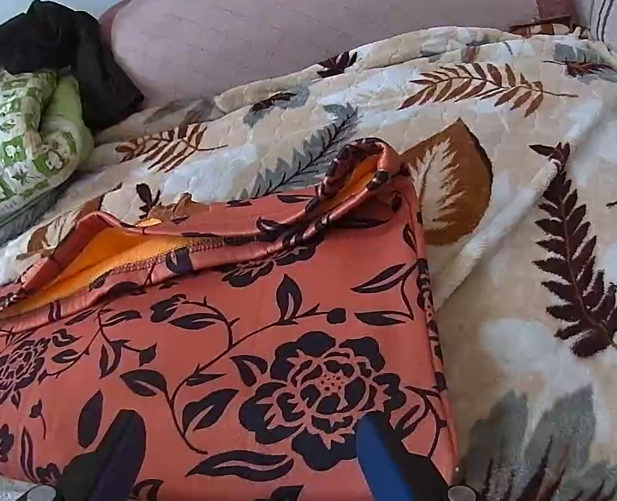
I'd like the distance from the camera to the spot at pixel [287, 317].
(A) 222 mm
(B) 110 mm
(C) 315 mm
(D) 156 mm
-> (A)
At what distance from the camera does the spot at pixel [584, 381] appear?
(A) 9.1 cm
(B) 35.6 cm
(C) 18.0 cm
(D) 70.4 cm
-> (C)
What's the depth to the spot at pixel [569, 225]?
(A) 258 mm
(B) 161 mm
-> (A)
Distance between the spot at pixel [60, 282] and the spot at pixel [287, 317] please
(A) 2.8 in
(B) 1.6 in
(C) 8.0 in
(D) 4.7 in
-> (C)
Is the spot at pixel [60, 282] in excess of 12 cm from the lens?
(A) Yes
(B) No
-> (A)
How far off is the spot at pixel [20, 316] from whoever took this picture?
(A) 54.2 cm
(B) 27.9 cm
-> (B)
